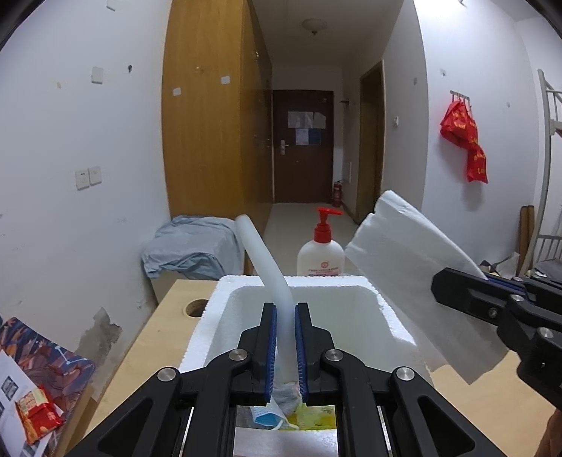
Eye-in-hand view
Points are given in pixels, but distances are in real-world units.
The spot at (133, 178) lies at a distance from the spot at (253, 211) of about 1.12 metres.
Between the spot at (253, 211) and the spot at (133, 178), the greater distance from the camera belongs to the spot at (253, 211).
The spot at (466, 200) appears at a camera distance of 1.38 metres.
Of the spot at (376, 74) and the spot at (357, 227), the camera is farther from the spot at (357, 227).
From the lens, the spot at (376, 383) is about 0.06 metres away.
Along the camera's viewing axis, the spot at (373, 187) is 2.82 metres out.
